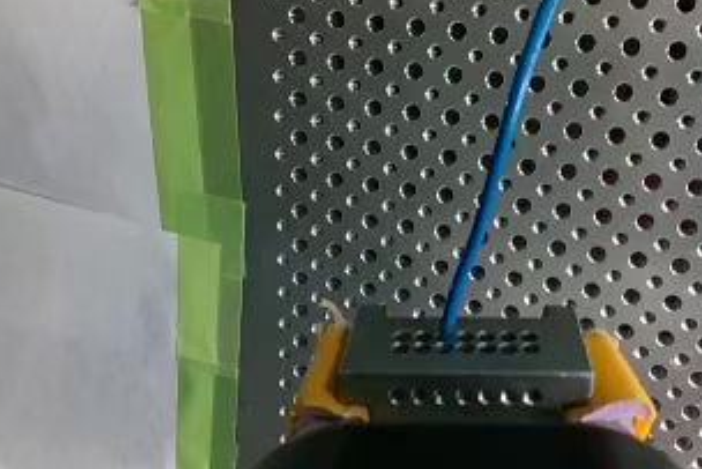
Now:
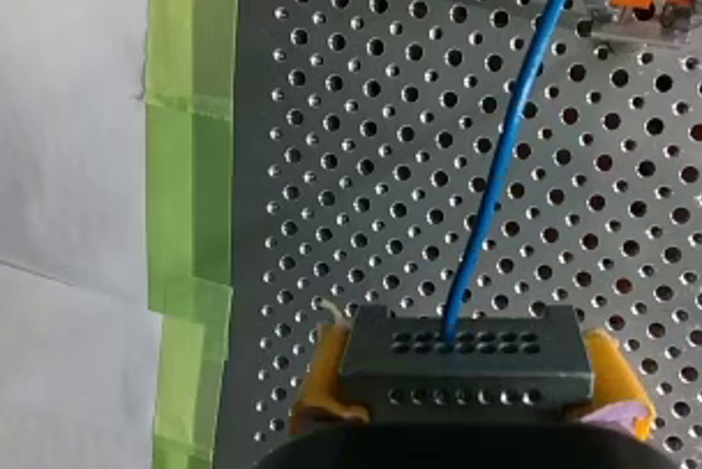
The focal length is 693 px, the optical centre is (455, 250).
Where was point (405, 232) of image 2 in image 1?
[419, 135]
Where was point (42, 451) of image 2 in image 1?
[70, 377]
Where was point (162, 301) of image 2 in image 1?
[175, 220]
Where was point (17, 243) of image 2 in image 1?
[24, 167]
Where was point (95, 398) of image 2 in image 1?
[117, 322]
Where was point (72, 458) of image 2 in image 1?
[100, 382]
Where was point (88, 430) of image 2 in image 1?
[114, 354]
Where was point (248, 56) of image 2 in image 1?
out of view
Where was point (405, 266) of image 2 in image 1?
[421, 172]
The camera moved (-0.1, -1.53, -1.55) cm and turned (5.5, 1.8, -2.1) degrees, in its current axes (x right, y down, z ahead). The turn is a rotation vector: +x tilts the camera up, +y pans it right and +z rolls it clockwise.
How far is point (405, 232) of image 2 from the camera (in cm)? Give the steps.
Same point in image 1: (419, 135)
Lens distortion: small
Corrected for the turn = (419, 135) rotated by (-5.5, -1.8, 2.1) degrees = (401, 201)
Parallax in y = 201 - 232 = -31 px
Pixels from centre = 201 - 250 = -49 px
Depth = (focal length * move down - pixels from centre * move ahead) / parallax = (693 * (-1.53) - (-49) * (-1.55)) / (-31) = (-1060.29 - 75.95) / (-31) = -1136.24 / (-31) = 36.7 cm
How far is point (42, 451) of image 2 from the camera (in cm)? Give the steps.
Same point in image 1: (70, 377)
Lens distortion: small
Corrected for the turn = (70, 377) rotated by (-5.5, -1.8, 2.1) degrees = (26, 435)
Parallax in x = 26 - 42 = -16 px
Pixels from centre = 26 - 455 = -429 px
Depth = (focal length * move right - pixels from centre * move ahead) / parallax = (693 * (-0.1) - (-429) * (-1.55)) / (-16) = (-69.3 - 664.95) / (-16) = -734.25 / (-16) = 45.9 cm
